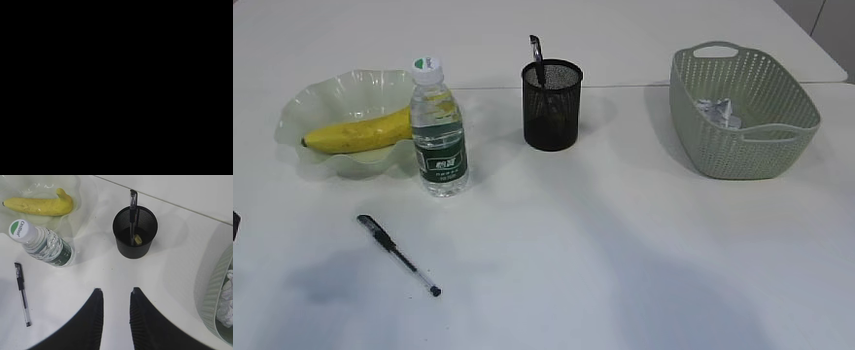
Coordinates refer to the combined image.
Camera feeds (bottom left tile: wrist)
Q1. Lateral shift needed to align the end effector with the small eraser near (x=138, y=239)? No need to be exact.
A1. Roughly 55 mm right for the small eraser near (x=138, y=239).

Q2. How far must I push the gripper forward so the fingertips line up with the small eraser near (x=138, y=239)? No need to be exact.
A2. Something like 273 mm.

